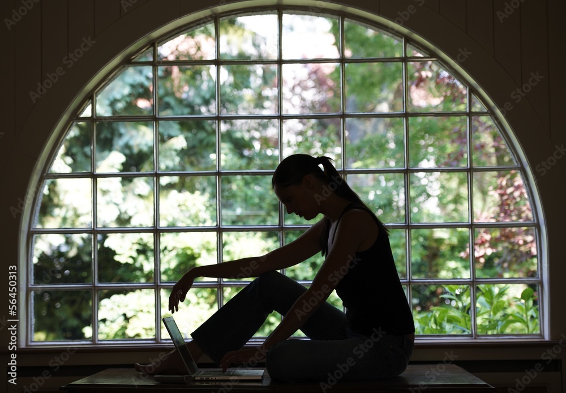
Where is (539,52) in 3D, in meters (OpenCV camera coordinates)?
(1.30, -0.73, 2.83)

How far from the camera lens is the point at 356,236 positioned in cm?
213

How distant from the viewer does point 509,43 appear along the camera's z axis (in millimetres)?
2824

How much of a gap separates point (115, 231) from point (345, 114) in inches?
52.9

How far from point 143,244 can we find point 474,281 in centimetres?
173

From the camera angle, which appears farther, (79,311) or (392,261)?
(79,311)

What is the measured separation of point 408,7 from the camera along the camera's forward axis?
9.25ft

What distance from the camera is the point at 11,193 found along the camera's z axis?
277 centimetres

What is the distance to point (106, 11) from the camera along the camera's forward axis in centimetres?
283

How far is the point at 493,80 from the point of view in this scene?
280 centimetres

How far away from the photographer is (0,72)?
2.82 meters

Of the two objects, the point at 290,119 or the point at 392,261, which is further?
the point at 290,119

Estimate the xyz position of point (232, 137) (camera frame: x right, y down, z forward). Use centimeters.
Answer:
(-26, -31, 293)

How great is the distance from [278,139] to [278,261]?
0.73 meters

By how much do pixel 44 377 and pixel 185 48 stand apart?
181 cm

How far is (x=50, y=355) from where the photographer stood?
2750mm

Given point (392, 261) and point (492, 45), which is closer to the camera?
point (392, 261)

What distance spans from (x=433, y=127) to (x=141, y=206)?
1.59 m

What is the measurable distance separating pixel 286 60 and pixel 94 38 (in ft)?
3.22

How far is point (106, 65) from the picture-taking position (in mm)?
2828

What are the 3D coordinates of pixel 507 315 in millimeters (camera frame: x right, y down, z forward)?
(1161, 616, 2885)
